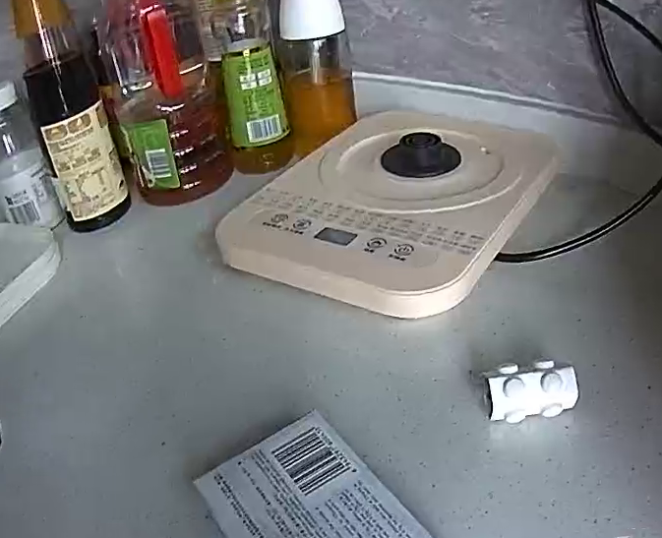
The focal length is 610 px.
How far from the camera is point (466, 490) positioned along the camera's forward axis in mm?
242

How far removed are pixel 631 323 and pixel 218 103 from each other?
347 millimetres

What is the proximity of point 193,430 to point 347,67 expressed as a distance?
32.5 cm

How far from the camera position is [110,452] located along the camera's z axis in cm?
28.6

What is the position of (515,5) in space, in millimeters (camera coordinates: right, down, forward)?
(133, -208, 419)

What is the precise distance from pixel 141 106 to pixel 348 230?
8.01 inches

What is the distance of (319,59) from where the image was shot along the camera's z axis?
1.545 feet

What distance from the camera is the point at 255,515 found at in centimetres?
22.1

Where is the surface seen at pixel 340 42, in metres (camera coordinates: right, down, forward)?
(0.004, -0.185, 0.470)

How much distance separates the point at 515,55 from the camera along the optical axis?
44.3 cm

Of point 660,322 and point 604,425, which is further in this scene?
point 660,322

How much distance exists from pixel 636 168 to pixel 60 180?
44.3 centimetres

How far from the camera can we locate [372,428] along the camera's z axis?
277 millimetres

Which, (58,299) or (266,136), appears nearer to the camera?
(58,299)

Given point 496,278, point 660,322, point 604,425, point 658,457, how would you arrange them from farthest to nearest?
point 496,278 > point 660,322 > point 604,425 > point 658,457

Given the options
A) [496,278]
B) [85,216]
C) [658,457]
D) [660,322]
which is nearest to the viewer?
[658,457]

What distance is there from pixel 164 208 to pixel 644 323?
37.0 centimetres

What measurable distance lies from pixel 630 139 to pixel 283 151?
0.277m

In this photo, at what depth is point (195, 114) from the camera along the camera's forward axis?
45.7cm

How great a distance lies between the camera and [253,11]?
437 millimetres

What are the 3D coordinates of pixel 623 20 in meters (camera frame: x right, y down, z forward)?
(0.200, -0.189, 0.374)

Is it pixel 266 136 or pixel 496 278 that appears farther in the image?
pixel 266 136

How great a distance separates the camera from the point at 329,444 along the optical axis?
246mm
